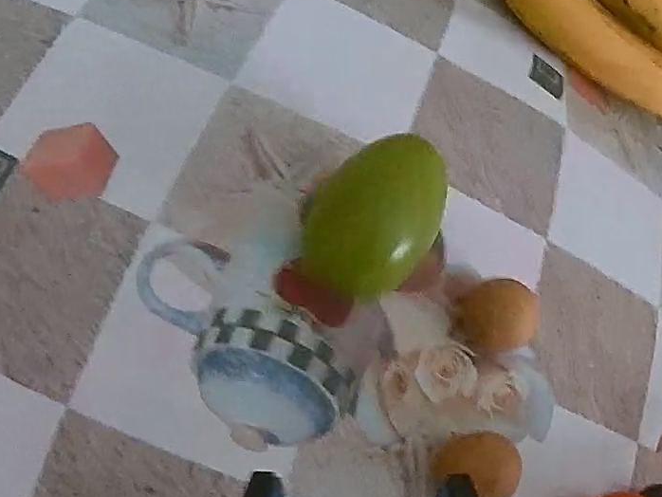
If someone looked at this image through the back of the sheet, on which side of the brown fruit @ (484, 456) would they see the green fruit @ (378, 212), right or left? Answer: right
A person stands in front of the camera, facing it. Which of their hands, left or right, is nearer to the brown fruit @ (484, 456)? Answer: left
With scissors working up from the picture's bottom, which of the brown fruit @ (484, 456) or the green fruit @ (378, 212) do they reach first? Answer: the brown fruit
